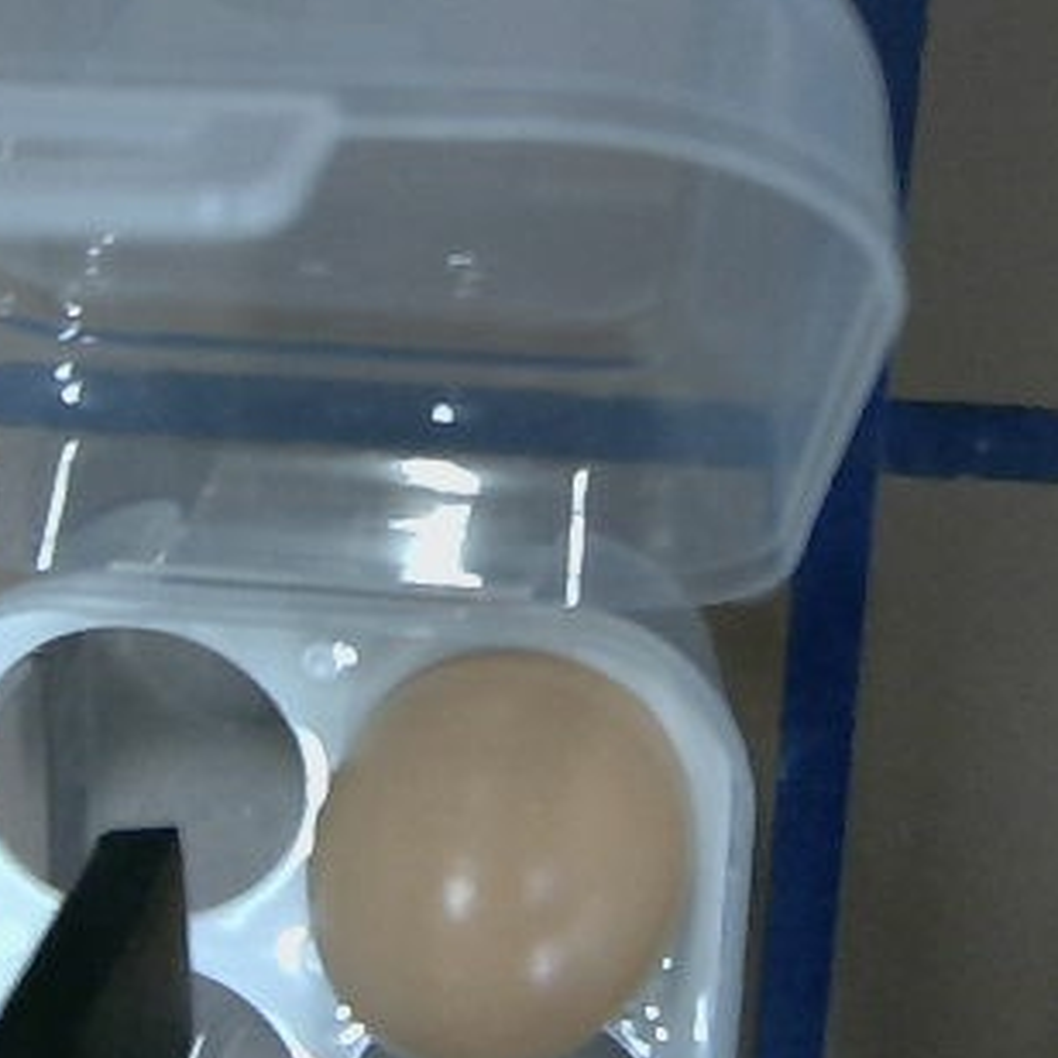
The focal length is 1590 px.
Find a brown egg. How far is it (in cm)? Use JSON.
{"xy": [503, 836], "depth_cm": 15.9}
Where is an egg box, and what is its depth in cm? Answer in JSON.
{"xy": [341, 259], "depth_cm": 20.3}
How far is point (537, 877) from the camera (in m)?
0.158
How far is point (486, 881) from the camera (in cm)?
15.8
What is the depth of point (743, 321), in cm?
20.0
